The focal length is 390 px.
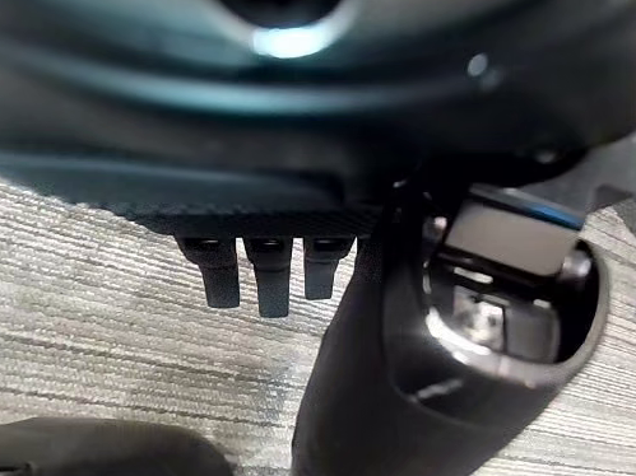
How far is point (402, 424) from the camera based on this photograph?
0.065 m

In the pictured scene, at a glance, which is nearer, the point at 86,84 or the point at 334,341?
the point at 86,84

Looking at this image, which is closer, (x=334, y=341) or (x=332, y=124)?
(x=332, y=124)

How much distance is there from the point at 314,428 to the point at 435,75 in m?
0.081

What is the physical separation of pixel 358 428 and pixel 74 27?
77 mm

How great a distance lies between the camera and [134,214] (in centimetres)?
7.3

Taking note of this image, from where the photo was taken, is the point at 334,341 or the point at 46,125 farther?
the point at 334,341

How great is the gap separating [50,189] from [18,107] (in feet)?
0.055

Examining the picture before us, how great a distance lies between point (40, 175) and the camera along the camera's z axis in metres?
0.059

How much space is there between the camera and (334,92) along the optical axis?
0.051 m

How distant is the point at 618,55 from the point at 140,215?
7.5 centimetres

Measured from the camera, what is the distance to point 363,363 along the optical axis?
0.068 meters

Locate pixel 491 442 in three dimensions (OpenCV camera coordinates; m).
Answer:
(0.029, 0.034, 0.061)

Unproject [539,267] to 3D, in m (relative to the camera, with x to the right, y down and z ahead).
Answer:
(0.034, 0.005, 0.060)

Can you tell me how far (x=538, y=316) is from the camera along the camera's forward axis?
0.059 meters

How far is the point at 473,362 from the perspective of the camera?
5.4cm

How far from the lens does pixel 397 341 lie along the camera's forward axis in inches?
2.39

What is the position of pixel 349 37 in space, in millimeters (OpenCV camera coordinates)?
(4, -23, 48)

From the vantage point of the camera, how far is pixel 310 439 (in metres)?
0.096

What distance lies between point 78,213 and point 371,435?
216 millimetres
